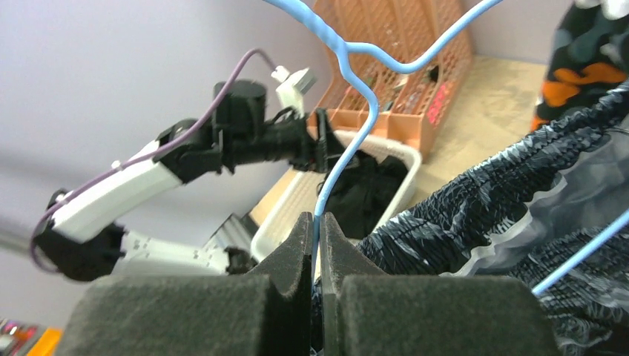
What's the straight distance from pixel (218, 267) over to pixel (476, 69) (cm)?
Close to 74.3 cm.
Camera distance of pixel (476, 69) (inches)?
30.8 in, roughly.
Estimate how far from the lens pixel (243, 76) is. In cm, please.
About 81.0 cm from the camera.
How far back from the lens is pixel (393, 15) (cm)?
Pixel (393, 15) sits about 79.4 cm away.
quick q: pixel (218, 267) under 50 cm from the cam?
no
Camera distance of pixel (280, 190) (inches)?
It's roughly 36.3 in from the lens.
